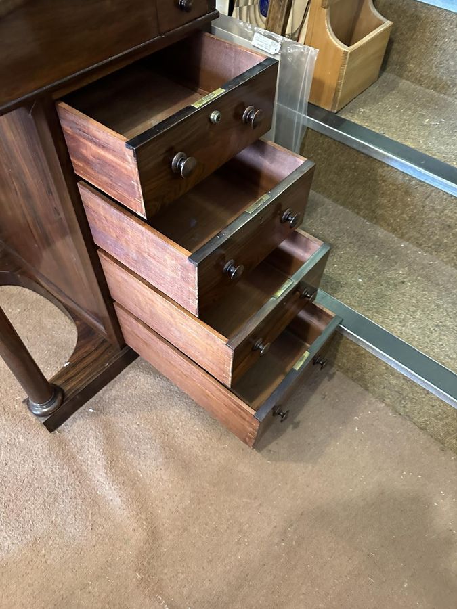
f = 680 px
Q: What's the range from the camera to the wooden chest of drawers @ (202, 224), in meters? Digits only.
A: 1.070
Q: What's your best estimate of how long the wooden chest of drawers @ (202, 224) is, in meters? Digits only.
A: 0.680
